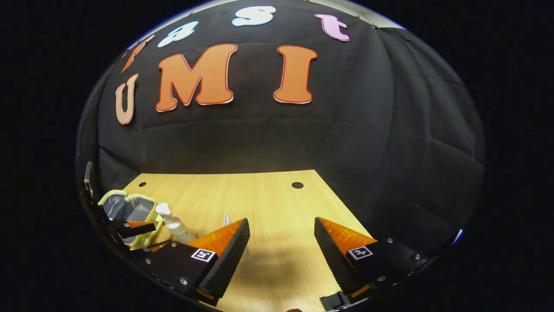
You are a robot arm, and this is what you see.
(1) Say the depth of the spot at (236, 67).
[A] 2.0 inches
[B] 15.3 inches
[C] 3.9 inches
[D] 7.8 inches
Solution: [B]
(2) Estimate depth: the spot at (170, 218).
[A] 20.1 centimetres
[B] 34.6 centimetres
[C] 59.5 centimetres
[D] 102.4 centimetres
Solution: [A]
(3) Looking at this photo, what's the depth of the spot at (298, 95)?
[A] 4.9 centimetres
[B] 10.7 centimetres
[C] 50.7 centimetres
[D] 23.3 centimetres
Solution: [C]
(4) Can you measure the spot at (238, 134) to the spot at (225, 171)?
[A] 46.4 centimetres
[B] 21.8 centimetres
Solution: [B]
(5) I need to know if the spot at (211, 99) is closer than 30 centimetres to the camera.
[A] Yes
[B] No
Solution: [B]
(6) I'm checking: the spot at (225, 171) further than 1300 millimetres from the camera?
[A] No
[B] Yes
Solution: [A]
